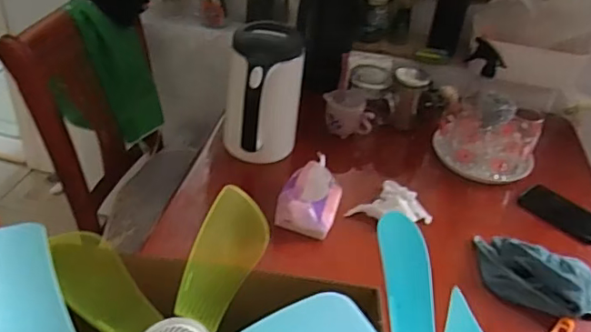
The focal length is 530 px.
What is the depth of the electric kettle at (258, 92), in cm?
99.0
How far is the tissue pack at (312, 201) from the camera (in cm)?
90.7
